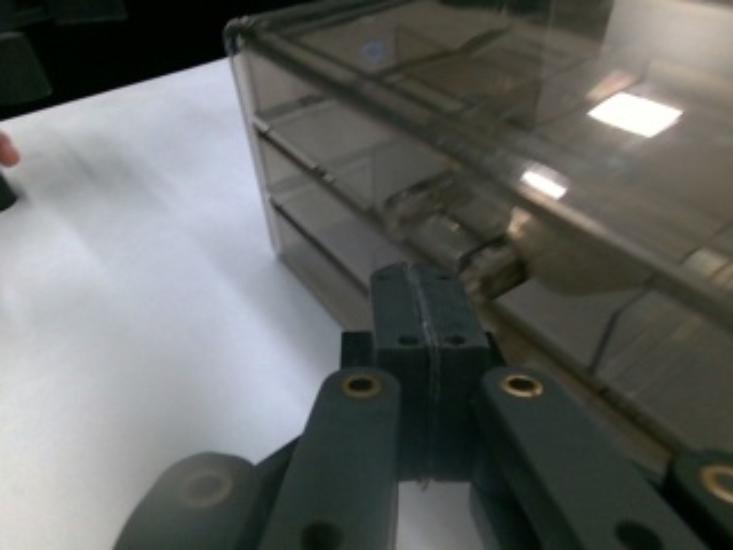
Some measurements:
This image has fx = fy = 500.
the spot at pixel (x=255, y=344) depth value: 20 cm
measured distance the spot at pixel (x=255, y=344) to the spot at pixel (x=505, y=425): 15 cm
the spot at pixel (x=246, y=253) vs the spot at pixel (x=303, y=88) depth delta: 10 cm
